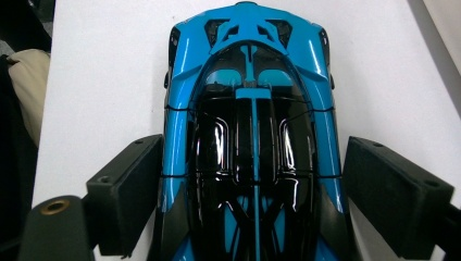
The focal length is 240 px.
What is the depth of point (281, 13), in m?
0.10
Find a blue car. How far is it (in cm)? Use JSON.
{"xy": [251, 206], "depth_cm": 6.3}
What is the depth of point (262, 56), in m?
0.08
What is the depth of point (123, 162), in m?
0.07
